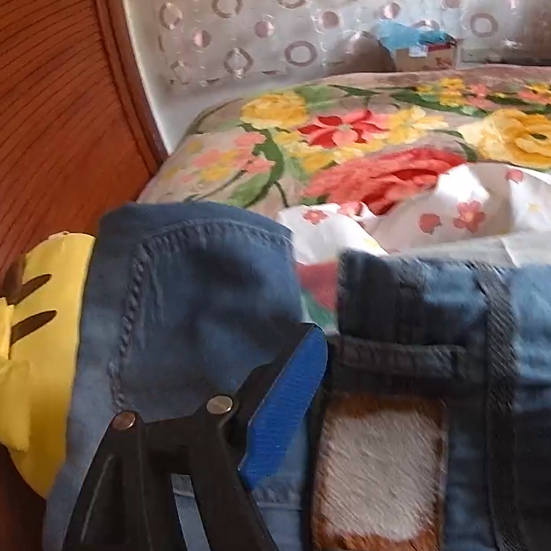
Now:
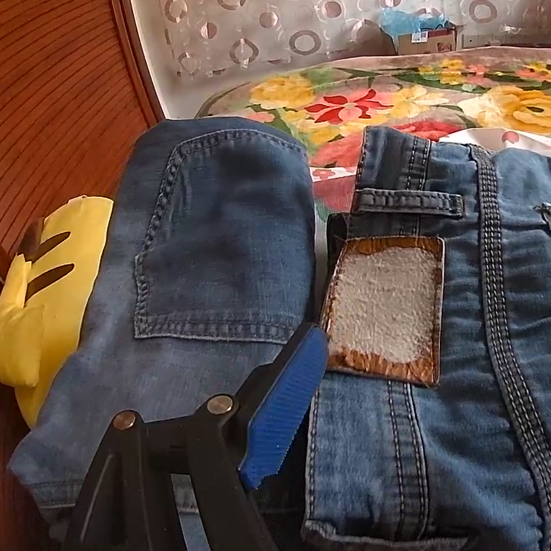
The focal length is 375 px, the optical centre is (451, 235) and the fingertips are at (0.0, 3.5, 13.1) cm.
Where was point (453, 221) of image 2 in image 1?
[455, 382]
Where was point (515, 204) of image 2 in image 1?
[535, 349]
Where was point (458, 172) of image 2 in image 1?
[460, 314]
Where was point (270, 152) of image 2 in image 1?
[248, 253]
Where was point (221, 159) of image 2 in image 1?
[193, 258]
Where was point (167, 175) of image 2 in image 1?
[134, 274]
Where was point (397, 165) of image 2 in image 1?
[382, 305]
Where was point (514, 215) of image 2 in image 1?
[532, 370]
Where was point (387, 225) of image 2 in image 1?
[378, 383]
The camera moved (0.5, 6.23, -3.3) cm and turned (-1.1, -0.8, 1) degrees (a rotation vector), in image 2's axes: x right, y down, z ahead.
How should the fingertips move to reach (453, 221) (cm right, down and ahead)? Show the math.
Same point in image 1: (455, 382)
Lens distortion: small
With the camera's turn undone = (455, 382) rotated by (1.1, 0.8, -1) degrees = (463, 374)
Shift in y = 374 - 221 = 153 px
Pixels from centre = 374 - 235 = 139 px
Depth = (focal length * move down - pixels from centre * move ahead) / shift = (375 * 6.23 - 139 * (-3.3)) / 153 = (2336.25 - (-458.7)) / 153 = 2794.95 / 153 = 18.3 cm
Right of the camera = (x - centre x) * depth / focal length = (453 - 451) * 18.3 / 375 = 0.1 cm
Down from the camera = (y - centre y) * depth / focal length = (221 - 235) * 18.3 / 375 = -0.7 cm
Offset = (right, down, depth) - fingertips = (0.1, -0.7, 18.3) - (0.0, 3.5, 13.1) = (0.1, -4.2, 5.2) cm
Between the fingers? no
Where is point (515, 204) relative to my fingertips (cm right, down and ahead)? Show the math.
Same point in image 1: (535, 349)
Lens distortion: small
With the camera's turn undone = (535, 349) rotated by (1.1, 0.8, -1) degrees = (542, 340)
Shift in y = 340 - 204 = 136 px
Pixels from centre = 340 - 235 = 105 px
Depth = (focal length * move down - pixels from centre * move ahead) / shift = (375 * 6.23 - 105 * (-3.3)) / 136 = (2336.25 - (-346.5)) / 136 = 2682.75 / 136 = 19.7 cm
Right of the camera = (x - centre x) * depth / focal length = (515 - 451) * 19.7 / 375 = 3.4 cm
Down from the camera = (y - centre y) * depth / focal length = (204 - 235) * 19.7 / 375 = -1.6 cm
Offset = (right, down, depth) - fingertips = (3.4, -1.6, 19.7) - (0.0, 3.5, 13.1) = (3.4, -5.1, 6.6) cm
Between the fingers? no
